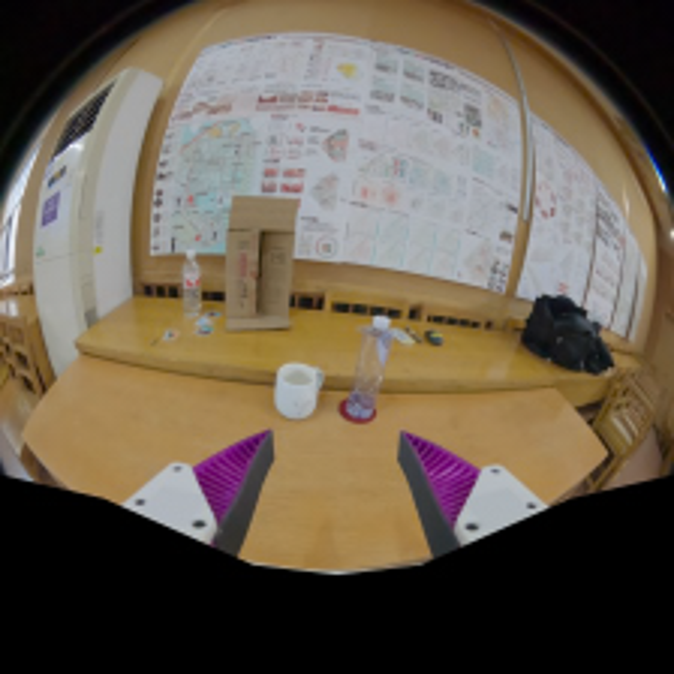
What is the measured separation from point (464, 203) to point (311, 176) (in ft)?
2.11

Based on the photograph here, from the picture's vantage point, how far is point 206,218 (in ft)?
2.87

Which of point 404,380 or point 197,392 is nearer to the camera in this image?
point 197,392

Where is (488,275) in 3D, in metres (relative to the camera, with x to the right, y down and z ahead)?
(0.717, -0.287, 1.075)

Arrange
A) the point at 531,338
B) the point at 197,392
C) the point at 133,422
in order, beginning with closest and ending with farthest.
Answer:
1. the point at 133,422
2. the point at 197,392
3. the point at 531,338

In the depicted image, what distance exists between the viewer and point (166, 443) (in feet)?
1.31

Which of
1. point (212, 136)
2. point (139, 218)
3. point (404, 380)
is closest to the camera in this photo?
point (404, 380)

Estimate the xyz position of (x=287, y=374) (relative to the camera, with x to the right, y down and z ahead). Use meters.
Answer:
(-0.106, 0.082, 0.550)

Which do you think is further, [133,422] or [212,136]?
[212,136]

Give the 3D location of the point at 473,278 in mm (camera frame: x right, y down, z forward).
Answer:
(627, -265, 1076)

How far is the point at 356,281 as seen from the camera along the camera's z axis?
1046mm

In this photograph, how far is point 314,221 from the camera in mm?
921

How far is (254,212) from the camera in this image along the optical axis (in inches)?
28.09

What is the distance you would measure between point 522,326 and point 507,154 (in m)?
0.93

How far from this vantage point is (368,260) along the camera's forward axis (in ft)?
3.29

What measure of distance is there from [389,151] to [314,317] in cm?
71.9

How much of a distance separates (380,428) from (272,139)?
103.1 cm

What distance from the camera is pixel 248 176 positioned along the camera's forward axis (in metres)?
0.82

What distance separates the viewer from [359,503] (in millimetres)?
376

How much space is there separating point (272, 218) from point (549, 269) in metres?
1.45

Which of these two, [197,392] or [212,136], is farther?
[212,136]

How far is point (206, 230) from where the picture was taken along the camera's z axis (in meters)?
0.90

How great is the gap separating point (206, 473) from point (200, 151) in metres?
1.14
